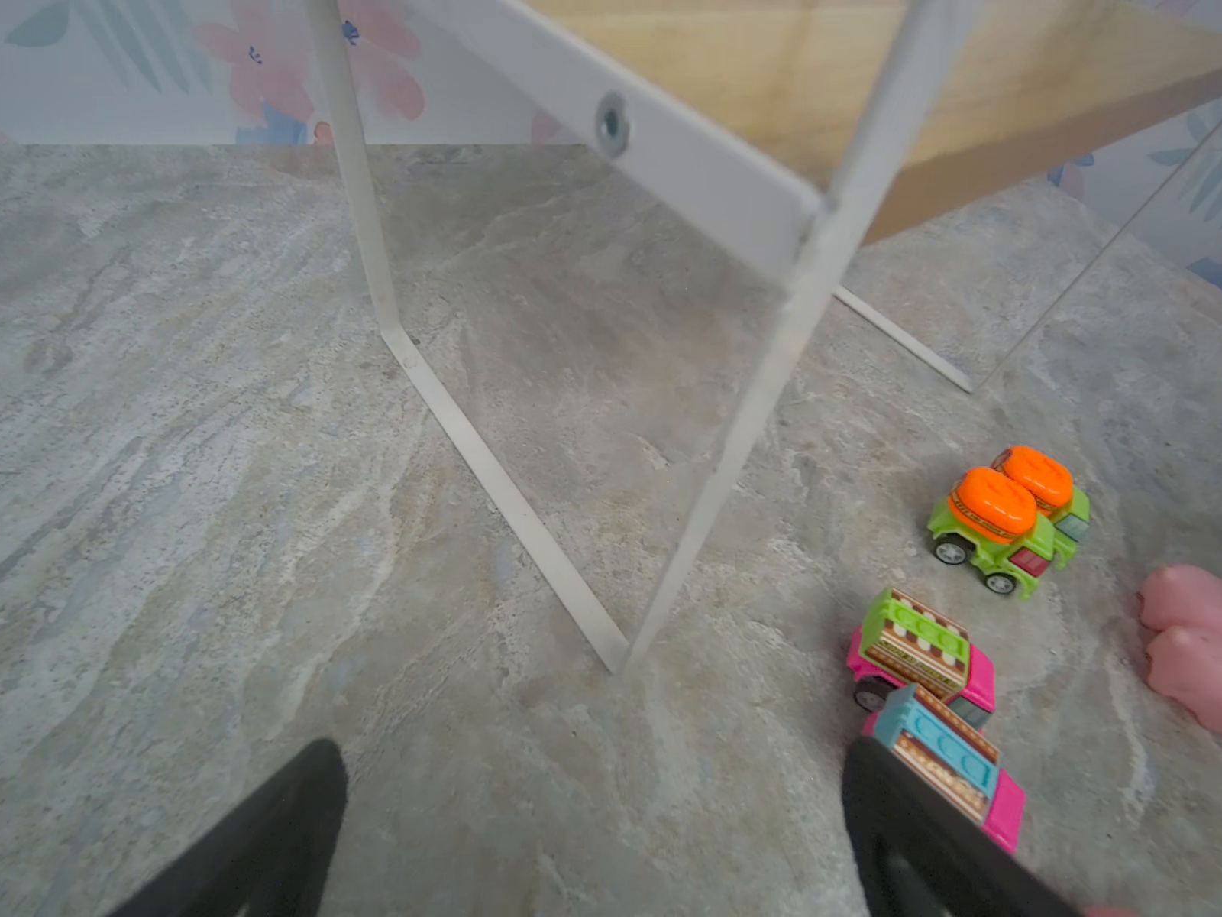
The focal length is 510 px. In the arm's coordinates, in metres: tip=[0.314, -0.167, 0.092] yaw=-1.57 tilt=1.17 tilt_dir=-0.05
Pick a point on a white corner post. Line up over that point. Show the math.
White corner post: pixel (923, 43)
Spot straight below the gripper: (558, 833)
Error right in the picture ≈ 0.022 m
Error up in the picture ≈ 0.039 m
Picture right, in the arm's axes = (cos(yaw), sin(yaw)) = (cos(-1.57), sin(-1.57)) = (0.001, -1.000)
Picture up, in the arm's axes = (-sin(yaw), cos(yaw)) = (1.000, 0.001)
Move = error right × picture right + error up × picture up = 0.022 × (0.001, -1.000) + 0.039 × (1.000, 0.001) = (0.039, -0.022) m
Target = tip + move = (0.314, -0.167) + (0.039, -0.022) = (0.353, -0.189) m
Length of the move = √(0.039² + (-0.022)²) = 0.045 m
Lined up before the move (within 0.02 m)? 0.045 ≥ 0.02, so no
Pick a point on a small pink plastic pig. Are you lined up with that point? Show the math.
Small pink plastic pig: pixel (1183, 597)
Spot straight below the gripper: (558, 833)
Error right in the picture ≈ 0.268 m
Error up in the picture ≈ 0.078 m
Picture right, in the arm's axes = (cos(yaw), sin(yaw)) = (cos(-1.57), sin(-1.57)) = (0.001, -1.000)
Picture up, in the arm's axes = (-sin(yaw), cos(yaw)) = (1.000, 0.001)
Move = error right × picture right + error up × picture up = 0.268 × (0.001, -1.000) + 0.078 × (1.000, 0.001) = (0.078, -0.268) m
Target = tip + move = (0.314, -0.167) + (0.078, -0.268) = (0.392, -0.435) m
Length of the move = √(0.078² + (-0.268)²) = 0.279 m
Lined up (within 0.02 m)? 0.279 ≥ 0.02, so no
